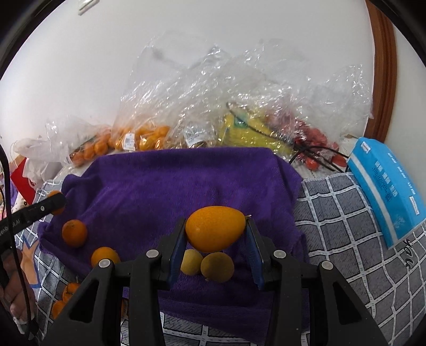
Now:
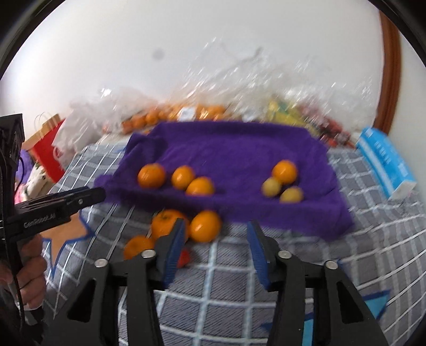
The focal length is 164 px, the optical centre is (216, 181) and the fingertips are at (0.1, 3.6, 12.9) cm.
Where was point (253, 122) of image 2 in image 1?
[198, 146]
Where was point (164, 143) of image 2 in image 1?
[99, 183]
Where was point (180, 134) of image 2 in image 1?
[115, 170]
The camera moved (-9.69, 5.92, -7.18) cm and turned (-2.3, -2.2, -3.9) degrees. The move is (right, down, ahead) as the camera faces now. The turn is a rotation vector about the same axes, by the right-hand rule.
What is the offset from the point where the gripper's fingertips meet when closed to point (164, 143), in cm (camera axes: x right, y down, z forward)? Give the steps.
Match in image 1: (99, 183)
Lens distortion: too large to triangulate
Depth: about 32.9 cm
Right of the camera: about -10.9 cm
Down from the camera: about -8.1 cm
From the fingertips = (right, down, depth) - fingertips = (-10.9, -8.1, 32.9) - (0.1, 3.6, 12.9) = (-11.0, -11.7, 20.0) cm
Between the fingers? no
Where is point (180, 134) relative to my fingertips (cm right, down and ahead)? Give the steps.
Match in image 1: (115, 170)
Lens distortion: too large to triangulate
Depth: about 34.4 cm
Right of the camera: about -7.9 cm
Down from the camera: about -10.4 cm
From the fingertips = (right, down, depth) - fingertips = (-7.9, -10.4, 34.4) - (0.1, 3.6, 12.9) = (-8.0, -14.0, 21.5) cm
Between the fingers? no
